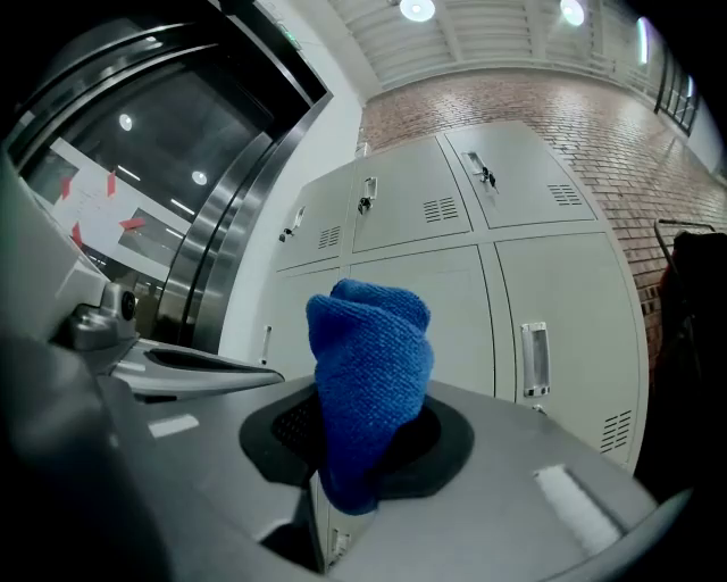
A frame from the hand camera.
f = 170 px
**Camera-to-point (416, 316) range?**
Roughly 6.7 centimetres.

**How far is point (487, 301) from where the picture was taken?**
Roughly 23.5 centimetres.

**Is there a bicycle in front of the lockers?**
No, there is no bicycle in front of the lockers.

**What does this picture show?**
A fisheye view shows a gripper with a bunched-up blue cloth in front of pale metal lockers, with a brick wall behind them and a dark glass door to the left.

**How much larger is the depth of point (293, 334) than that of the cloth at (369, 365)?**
Roughly 33.9 centimetres.

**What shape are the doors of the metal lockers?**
The locker doors are rectangular.

